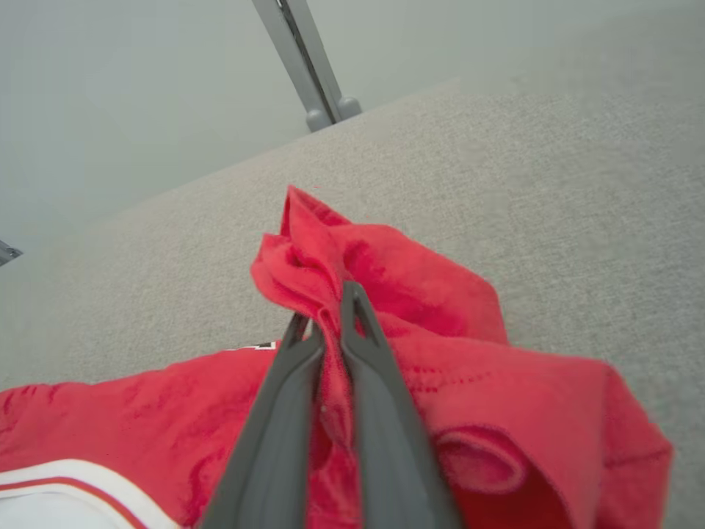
The distance from the camera to point 9,441 comes out to 20.8 centimeters.
The distance from point 115,261 to point 172,205 is 8.7 centimeters.
The camera is separated from point 422,221 by 23.6 centimeters.
The distance from point 160,411 to point 122,493 is 4.2 centimeters.
Weighing point 11,216 against point 160,411 for camera distance, the nearer is point 160,411.
